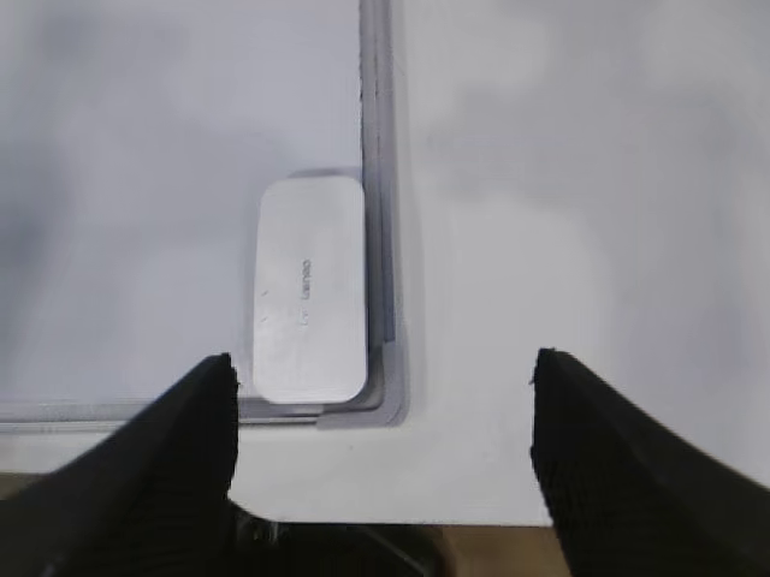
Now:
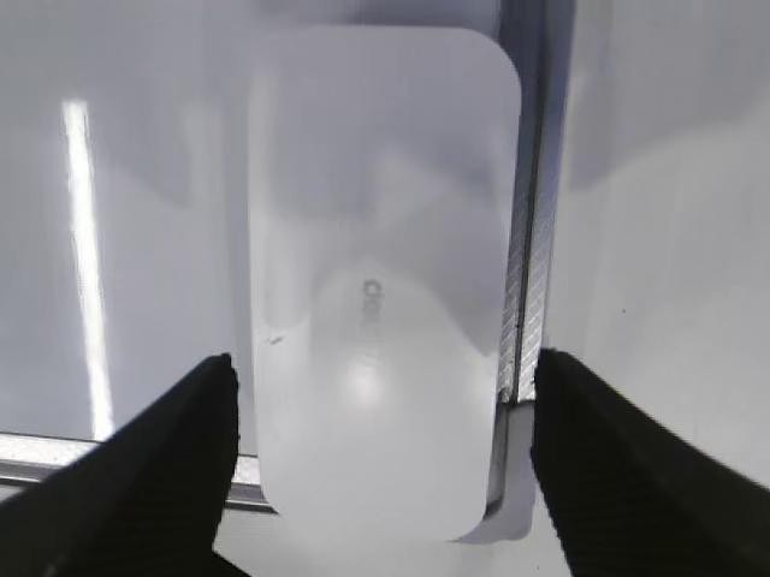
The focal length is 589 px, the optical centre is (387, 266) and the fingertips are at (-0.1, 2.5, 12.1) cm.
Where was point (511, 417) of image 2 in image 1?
[384, 346]
